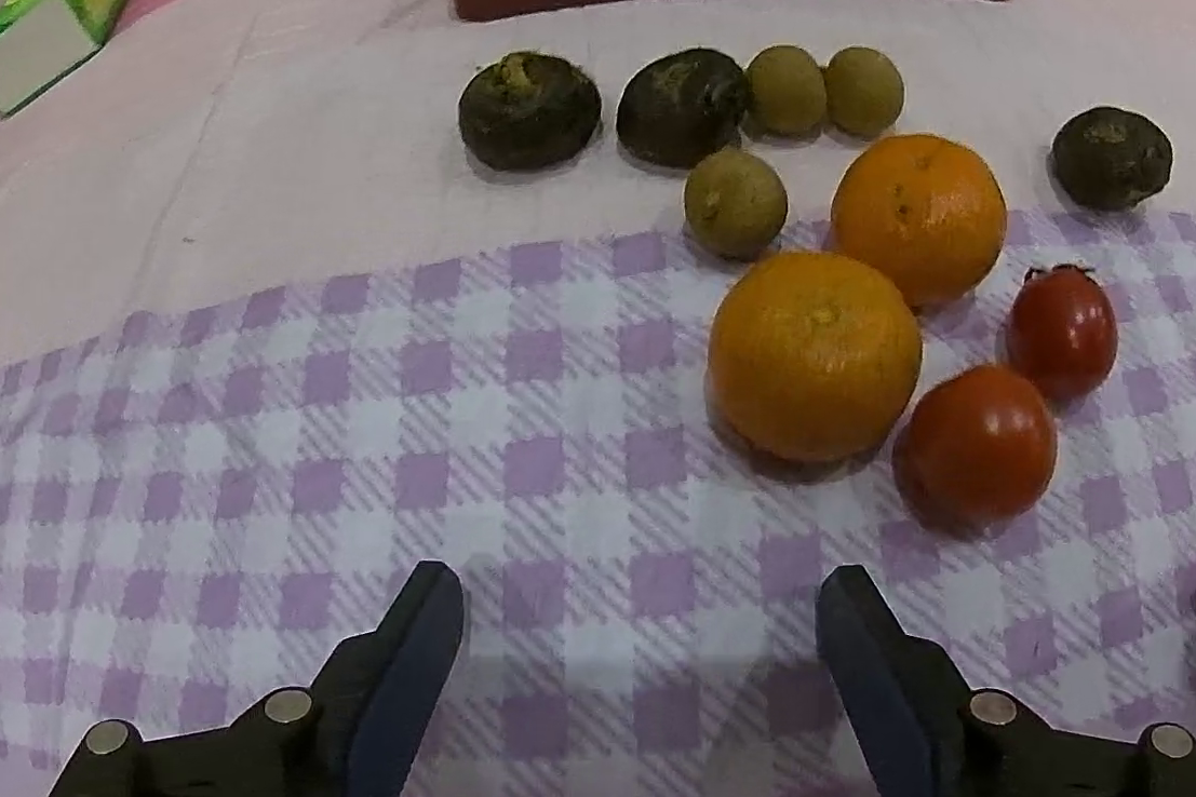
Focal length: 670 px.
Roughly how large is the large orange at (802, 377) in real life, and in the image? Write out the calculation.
Physical size ≈ 4.0 cm
Edge pixels: (765, 451), (860, 262)
Size in the image = sqrt((860 - 765)^2 + (451 - 262)^2) = 212 px
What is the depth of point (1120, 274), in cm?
15.2
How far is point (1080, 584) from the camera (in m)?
0.118
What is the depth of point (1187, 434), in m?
0.131
